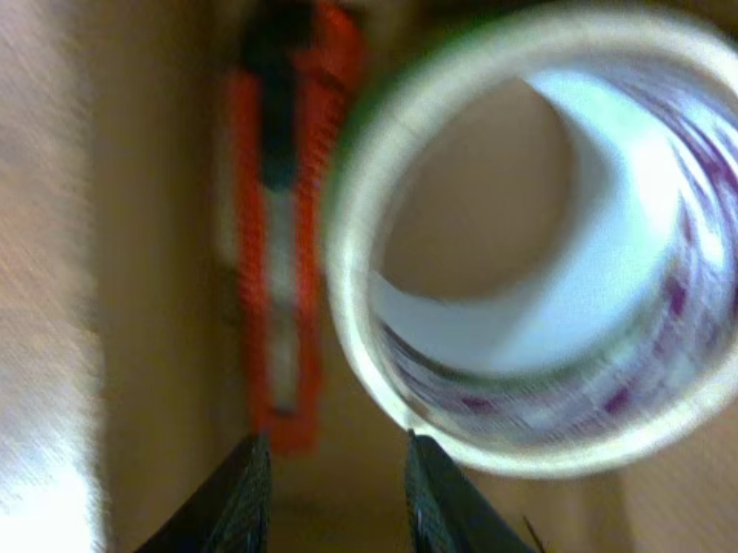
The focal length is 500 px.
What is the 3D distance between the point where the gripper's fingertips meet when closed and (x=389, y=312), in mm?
79

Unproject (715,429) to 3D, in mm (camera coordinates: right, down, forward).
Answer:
(140, 62, 210)

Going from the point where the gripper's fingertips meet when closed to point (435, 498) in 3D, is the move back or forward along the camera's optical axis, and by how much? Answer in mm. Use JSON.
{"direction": "back", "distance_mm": 23}

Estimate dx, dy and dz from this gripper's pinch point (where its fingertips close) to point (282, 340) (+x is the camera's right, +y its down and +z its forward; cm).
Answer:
(-2.5, -1.2, 7.9)

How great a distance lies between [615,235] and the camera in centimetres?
16.9

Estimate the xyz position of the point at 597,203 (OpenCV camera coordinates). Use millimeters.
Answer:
(76, -24, 170)

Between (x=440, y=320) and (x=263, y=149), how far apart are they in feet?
0.269

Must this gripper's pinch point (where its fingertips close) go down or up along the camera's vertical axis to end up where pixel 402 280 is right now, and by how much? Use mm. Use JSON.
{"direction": "up", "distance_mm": 33}

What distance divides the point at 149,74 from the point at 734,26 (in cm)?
17.9

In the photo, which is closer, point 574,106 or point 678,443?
point 574,106

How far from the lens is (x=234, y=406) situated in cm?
18.3

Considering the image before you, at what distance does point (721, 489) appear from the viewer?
0.723ft

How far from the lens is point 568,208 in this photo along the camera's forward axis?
17.2 cm

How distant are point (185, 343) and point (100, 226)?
0.048m

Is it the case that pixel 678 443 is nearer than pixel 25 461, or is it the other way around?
pixel 25 461

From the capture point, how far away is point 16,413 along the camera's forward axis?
176mm

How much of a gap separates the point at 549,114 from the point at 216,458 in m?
0.172

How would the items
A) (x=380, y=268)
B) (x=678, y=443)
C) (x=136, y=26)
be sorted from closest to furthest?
1. (x=136, y=26)
2. (x=380, y=268)
3. (x=678, y=443)

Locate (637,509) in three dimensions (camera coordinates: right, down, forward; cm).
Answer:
(11.5, 10.0, 22.0)

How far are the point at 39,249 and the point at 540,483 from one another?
0.686 feet

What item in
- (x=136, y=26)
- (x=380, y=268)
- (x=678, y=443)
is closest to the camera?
(x=136, y=26)

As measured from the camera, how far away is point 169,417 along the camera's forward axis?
0.181 metres

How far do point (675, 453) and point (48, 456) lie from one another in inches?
9.88

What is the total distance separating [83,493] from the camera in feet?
0.625

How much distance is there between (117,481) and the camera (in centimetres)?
18.8

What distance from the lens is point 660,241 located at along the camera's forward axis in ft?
0.529
